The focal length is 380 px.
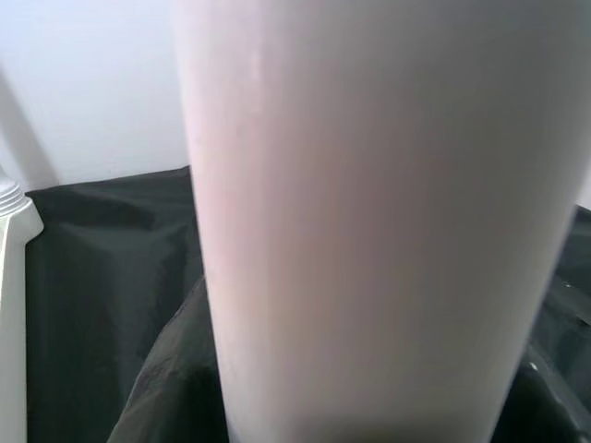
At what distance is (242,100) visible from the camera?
0.147 ft

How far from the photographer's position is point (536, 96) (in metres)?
0.042

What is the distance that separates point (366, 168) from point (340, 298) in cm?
1.8

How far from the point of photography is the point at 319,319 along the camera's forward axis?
0.172 feet

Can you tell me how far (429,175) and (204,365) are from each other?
0.149 feet

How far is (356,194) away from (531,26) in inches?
0.99

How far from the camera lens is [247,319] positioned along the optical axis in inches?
2.18

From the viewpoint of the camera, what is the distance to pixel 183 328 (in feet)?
0.209

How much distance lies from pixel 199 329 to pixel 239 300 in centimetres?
1.3

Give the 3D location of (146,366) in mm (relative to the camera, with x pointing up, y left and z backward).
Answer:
(-25, 25, -61)

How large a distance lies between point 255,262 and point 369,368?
0.077 feet

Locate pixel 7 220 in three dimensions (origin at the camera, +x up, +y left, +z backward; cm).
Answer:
(-0.4, 29.1, -37.4)

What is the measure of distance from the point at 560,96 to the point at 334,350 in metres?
0.043

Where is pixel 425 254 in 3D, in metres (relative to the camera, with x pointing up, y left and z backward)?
(-0.005, -0.017, -0.047)

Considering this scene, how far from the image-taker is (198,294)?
69mm

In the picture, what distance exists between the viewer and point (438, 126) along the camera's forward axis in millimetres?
42

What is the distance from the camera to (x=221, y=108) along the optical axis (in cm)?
4.7

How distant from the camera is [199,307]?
67mm
